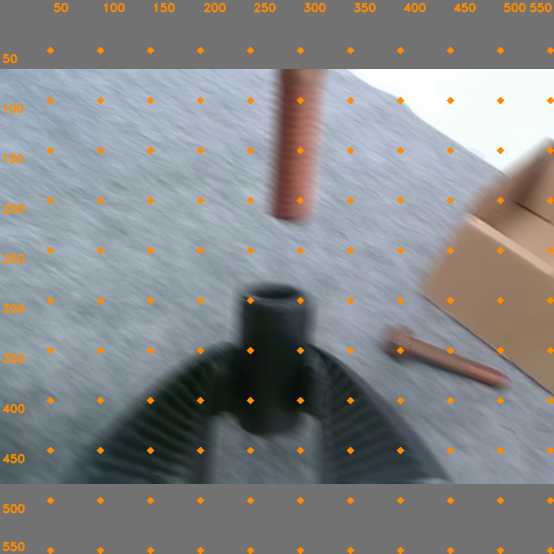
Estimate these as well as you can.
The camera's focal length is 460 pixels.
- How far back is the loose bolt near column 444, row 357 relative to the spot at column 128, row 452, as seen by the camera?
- It's 174 millimeters deeper.
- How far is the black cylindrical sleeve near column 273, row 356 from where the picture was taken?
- I'd estimate 119 millimeters.
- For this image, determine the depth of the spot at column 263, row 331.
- 118 millimeters, roughly.
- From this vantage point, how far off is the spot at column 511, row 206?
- Maybe 405 millimeters.
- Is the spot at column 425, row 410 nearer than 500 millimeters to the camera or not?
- Yes
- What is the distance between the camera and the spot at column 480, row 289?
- Around 277 millimeters.
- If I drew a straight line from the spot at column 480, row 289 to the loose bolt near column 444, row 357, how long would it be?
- I'd say 51 millimeters.
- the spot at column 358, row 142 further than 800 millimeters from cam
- No
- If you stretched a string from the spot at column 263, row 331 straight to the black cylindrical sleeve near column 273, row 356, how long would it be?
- Roughly 7 millimeters.
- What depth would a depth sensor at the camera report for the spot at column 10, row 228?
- It's 267 millimeters away.
